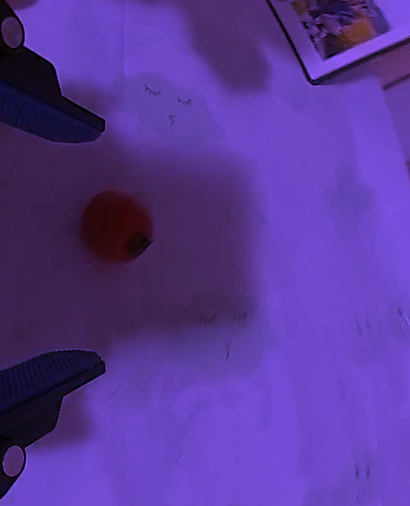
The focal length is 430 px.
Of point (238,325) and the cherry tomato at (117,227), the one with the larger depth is point (238,325).
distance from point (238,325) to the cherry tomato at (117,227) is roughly 8.9 centimetres
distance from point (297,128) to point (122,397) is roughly 23.5 centimetres
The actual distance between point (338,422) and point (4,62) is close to 26.3 centimetres.
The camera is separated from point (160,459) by 16.5 centimetres.
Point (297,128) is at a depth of 30.9 centimetres.
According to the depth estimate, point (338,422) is 25.1 centimetres from the camera.
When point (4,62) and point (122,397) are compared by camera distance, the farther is point (122,397).
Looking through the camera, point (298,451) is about 22.0 centimetres away.
